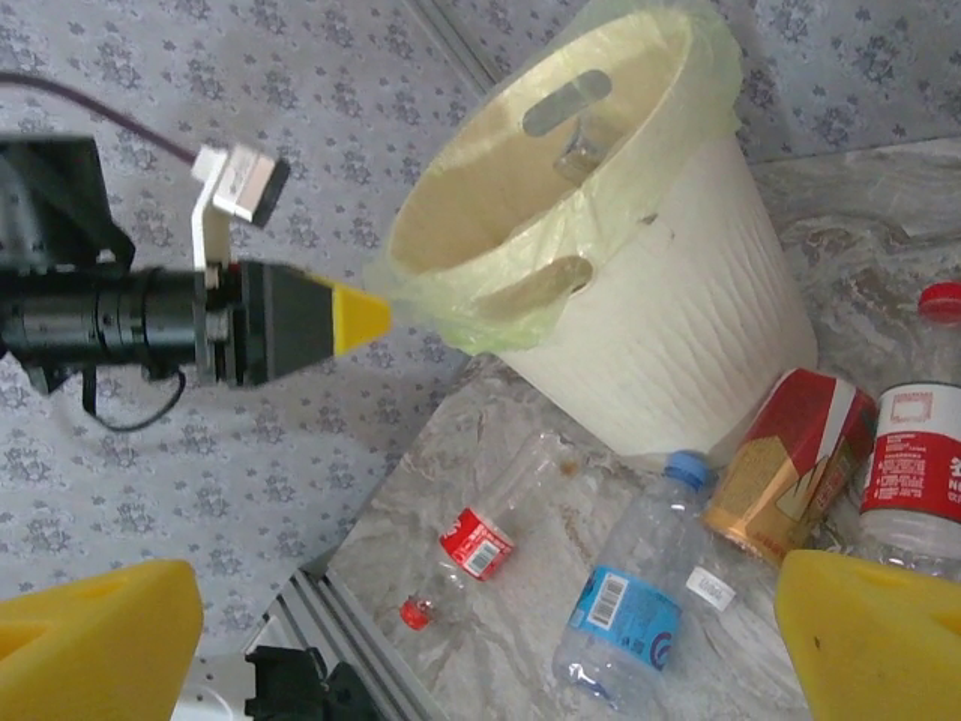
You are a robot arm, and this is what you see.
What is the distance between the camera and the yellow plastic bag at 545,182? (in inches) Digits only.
22.2
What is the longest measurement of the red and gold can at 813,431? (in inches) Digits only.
5.4
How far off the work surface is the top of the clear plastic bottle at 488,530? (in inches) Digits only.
2.5
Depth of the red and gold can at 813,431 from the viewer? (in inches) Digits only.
15.8
